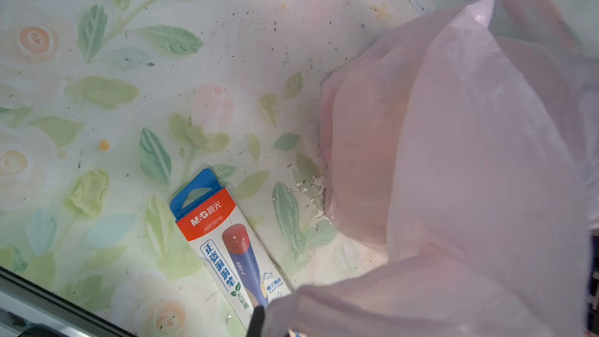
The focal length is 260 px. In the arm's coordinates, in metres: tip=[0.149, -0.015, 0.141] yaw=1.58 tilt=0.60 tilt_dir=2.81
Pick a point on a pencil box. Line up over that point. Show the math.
Pencil box: at (225, 246)
Where the gripper would land: (262, 317)
Gap right in the picture ≈ -0.003 m
Gap up in the picture ≈ 0.001 m
Picture right, in the arm's axes = (cos(yaw), sin(yaw)) = (cos(1.58), sin(1.58)) = (-0.009, 1.000)
Picture up, in the arm's axes = (-sin(yaw), cos(yaw)) = (-1.000, -0.009)
Move = gap right × picture right + gap up × picture up = -0.003 × (-0.009, 1.000) + 0.001 × (-1.000, -0.009) = (-0.001, -0.003) m
Target = tip + move = (0.149, -0.015) + (-0.001, -0.003) = (0.148, -0.018) m
Length of the move = √((-0.001)² + (-0.003)²) = 0.003 m
Lined up before moving (within 0.02 m)? 0.003 < 0.02, so yes
